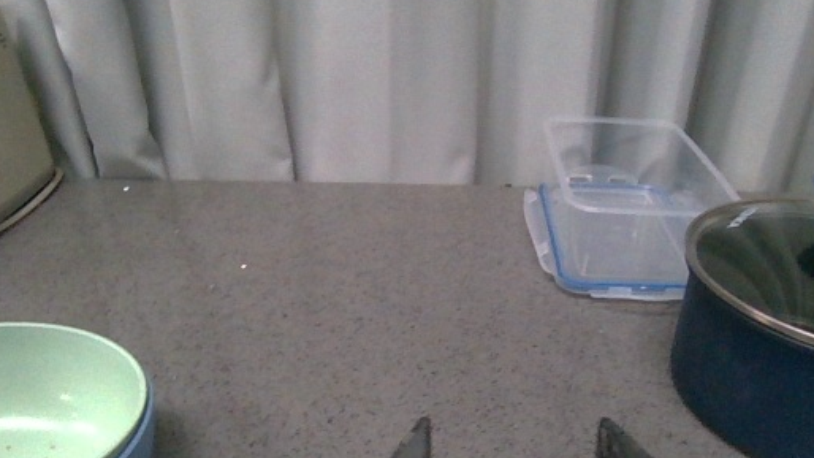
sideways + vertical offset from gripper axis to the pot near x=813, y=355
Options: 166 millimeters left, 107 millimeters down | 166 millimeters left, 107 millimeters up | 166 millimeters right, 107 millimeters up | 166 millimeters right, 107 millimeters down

166 millimeters right, 107 millimeters down

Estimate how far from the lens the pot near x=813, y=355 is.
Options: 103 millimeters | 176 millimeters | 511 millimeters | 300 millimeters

300 millimeters

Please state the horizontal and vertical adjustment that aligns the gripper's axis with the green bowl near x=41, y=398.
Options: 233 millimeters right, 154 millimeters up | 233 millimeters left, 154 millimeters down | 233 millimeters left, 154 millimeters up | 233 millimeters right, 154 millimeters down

233 millimeters left, 154 millimeters down

